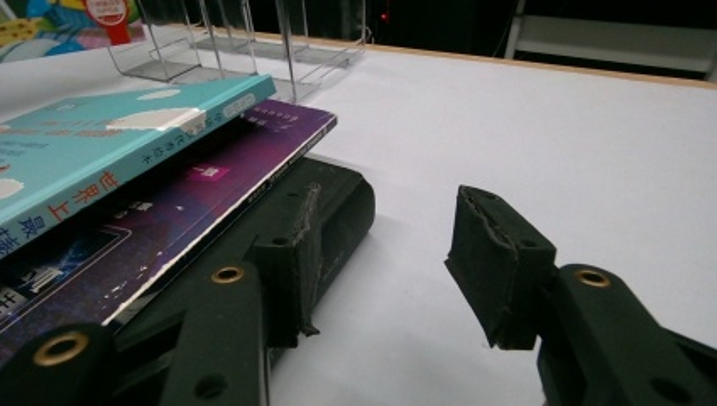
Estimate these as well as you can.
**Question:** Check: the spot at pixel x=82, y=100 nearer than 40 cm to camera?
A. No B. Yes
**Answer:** B.

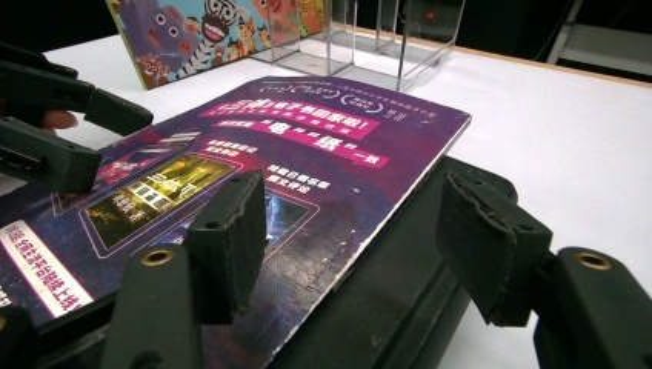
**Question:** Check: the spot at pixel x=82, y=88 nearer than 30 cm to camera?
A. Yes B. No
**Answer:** A.

